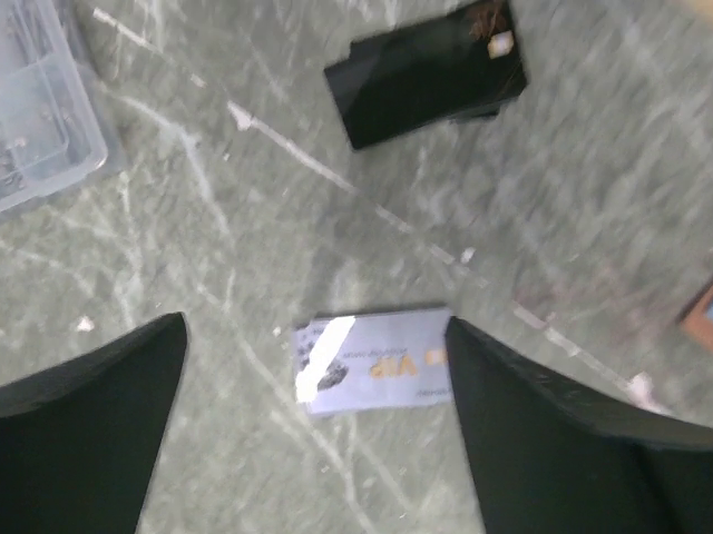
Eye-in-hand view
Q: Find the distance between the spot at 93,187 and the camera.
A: From where the picture was taken, the spot at 93,187 is about 31.3 cm away.
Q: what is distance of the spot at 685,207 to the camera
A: The camera sees the spot at 685,207 at a depth of 27.9 cm.
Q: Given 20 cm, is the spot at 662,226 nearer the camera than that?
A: No.
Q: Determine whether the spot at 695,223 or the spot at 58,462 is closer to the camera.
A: Looking at the spot at 695,223 and the spot at 58,462, what sits nearer the lens is the spot at 58,462.
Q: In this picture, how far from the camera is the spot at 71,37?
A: The camera is separated from the spot at 71,37 by 30.1 cm.
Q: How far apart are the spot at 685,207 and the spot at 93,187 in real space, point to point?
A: Measured point to point, the spot at 685,207 and the spot at 93,187 are 36.5 cm apart.
